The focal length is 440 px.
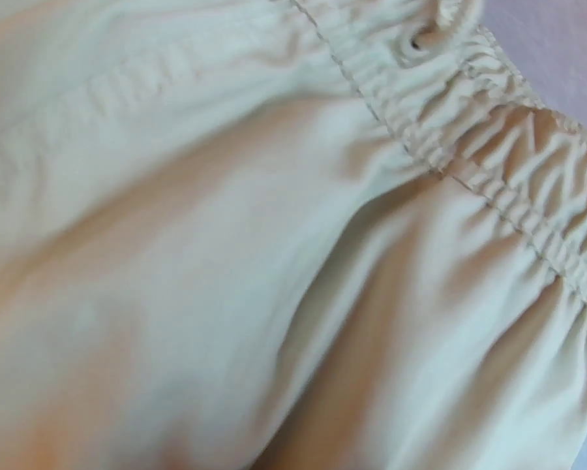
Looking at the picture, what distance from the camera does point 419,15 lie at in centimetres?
12.7

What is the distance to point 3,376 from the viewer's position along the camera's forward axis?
2.72 inches

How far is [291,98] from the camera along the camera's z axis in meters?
0.108

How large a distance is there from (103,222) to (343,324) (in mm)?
57

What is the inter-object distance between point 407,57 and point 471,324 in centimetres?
8.0

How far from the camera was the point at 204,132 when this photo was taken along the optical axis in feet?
0.319

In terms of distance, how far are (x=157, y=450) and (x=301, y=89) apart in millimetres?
92

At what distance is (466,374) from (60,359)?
0.097 metres

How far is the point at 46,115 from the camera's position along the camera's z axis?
0.272 ft

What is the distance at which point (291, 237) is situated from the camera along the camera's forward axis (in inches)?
3.75

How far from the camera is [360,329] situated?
98mm

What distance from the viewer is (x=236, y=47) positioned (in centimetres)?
10.3

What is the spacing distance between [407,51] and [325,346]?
91 mm

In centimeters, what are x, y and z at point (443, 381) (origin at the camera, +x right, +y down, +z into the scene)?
(3.8, 3.6, 10.0)

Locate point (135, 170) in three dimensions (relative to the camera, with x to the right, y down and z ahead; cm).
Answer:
(-3.4, -1.5, 9.0)

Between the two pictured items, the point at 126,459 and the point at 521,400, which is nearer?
the point at 126,459

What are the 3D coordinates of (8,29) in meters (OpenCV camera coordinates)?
(-0.070, -0.053, 0.080)

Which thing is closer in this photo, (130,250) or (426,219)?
(130,250)

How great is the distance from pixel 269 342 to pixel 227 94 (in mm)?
58

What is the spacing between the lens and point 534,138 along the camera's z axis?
4.98 inches
